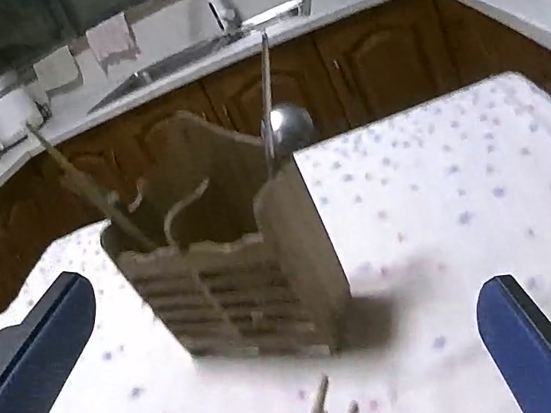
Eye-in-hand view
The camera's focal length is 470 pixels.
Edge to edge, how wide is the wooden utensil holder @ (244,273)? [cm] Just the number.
18.5

